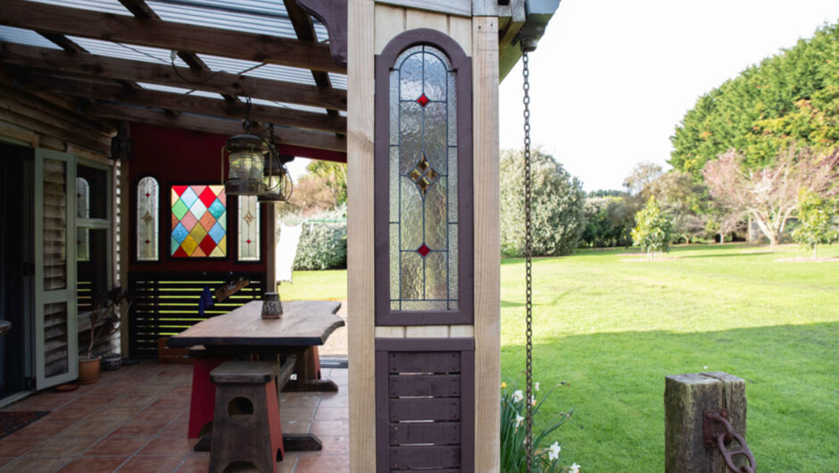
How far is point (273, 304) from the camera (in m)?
3.49
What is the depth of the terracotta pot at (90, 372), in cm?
444.5
